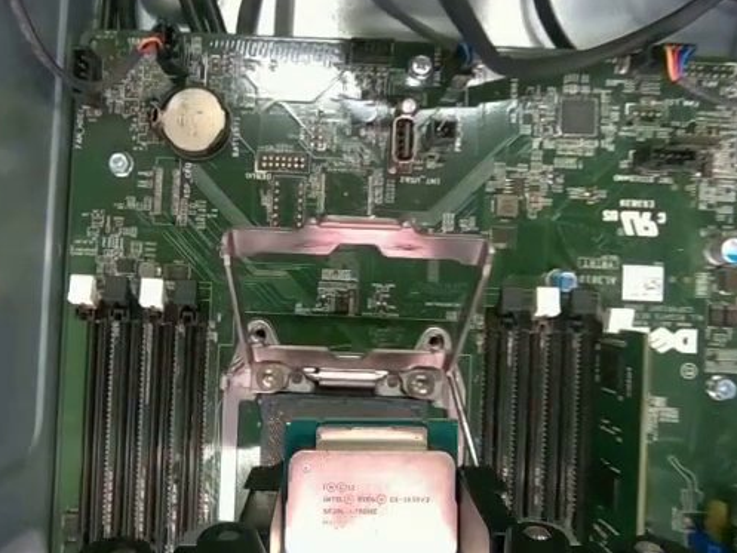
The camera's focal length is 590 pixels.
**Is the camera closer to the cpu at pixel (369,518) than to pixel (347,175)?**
Yes

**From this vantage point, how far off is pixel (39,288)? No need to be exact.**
Approximately 17 cm

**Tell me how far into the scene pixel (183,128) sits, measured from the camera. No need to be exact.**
Approximately 18 cm

